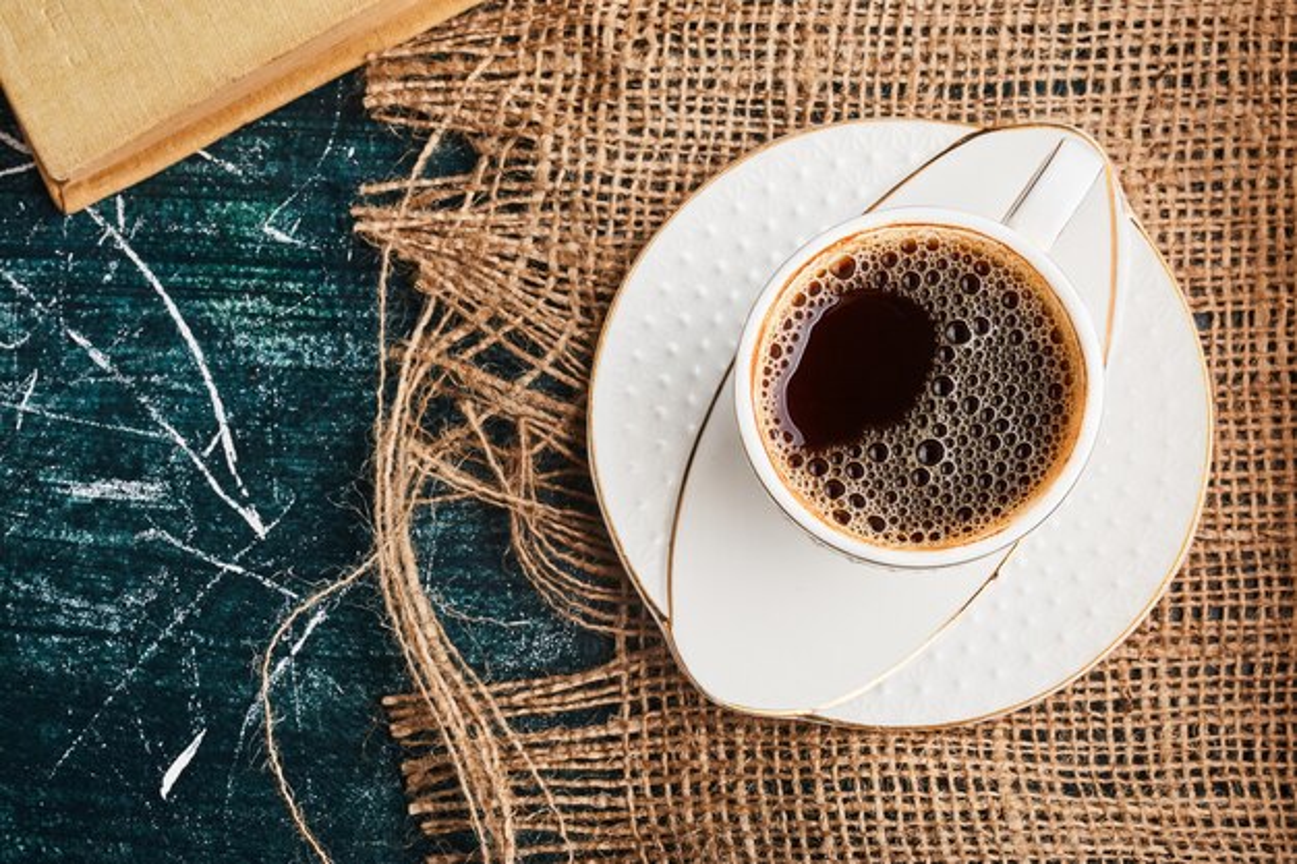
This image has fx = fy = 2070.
the cup of coffee seen at column 920, row 386 width (real): 8.2 centimeters
measured depth of the white coffee cup seen at column 1032, row 251: 45.2 centimeters
the white coffee cup seen at column 1032, row 251 grasp width: 7.8 centimeters
